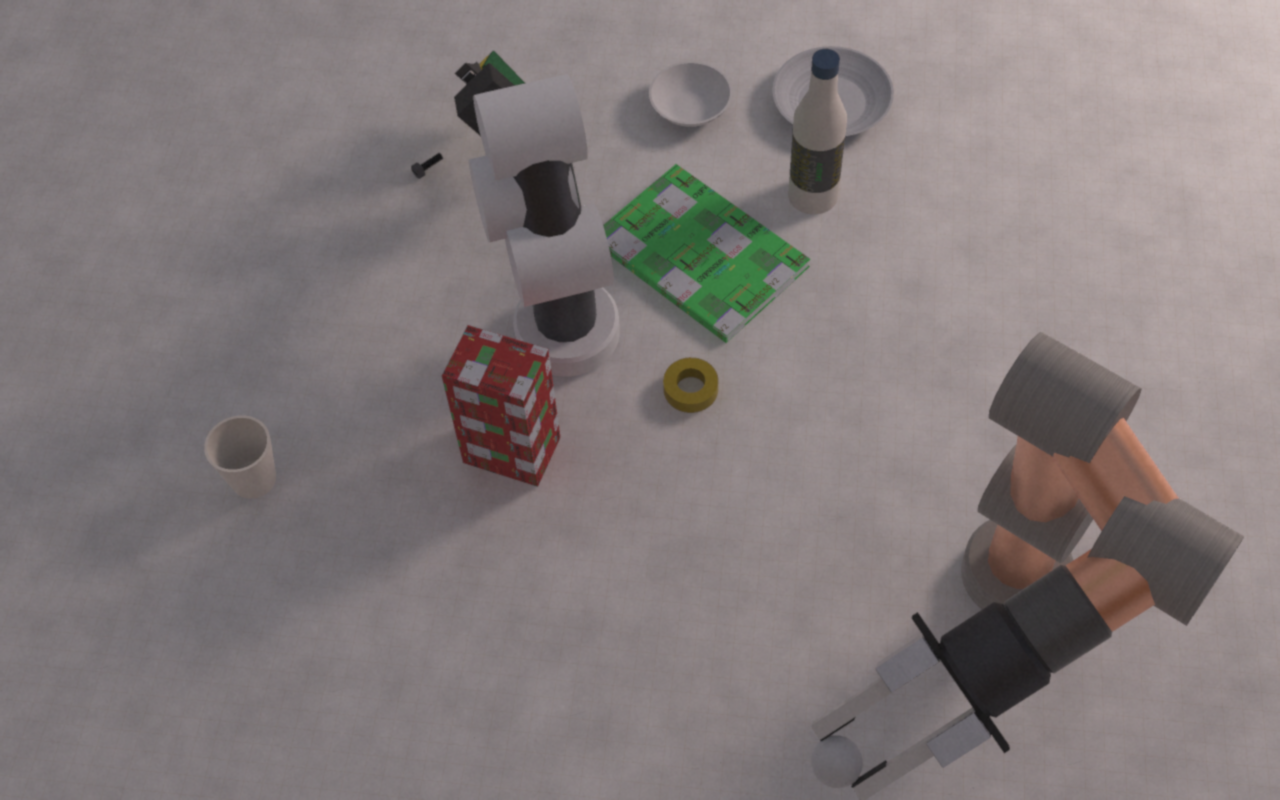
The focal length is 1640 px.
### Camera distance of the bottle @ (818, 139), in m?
1.83 m.

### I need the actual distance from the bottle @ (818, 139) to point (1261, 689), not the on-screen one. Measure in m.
0.74 m.

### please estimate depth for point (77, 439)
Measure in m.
1.81 m.

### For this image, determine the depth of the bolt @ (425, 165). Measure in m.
1.98 m.

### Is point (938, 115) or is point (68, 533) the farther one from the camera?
Point (938, 115).

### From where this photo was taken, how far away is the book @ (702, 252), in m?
1.90 m.

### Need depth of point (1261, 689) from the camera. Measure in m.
1.61 m.

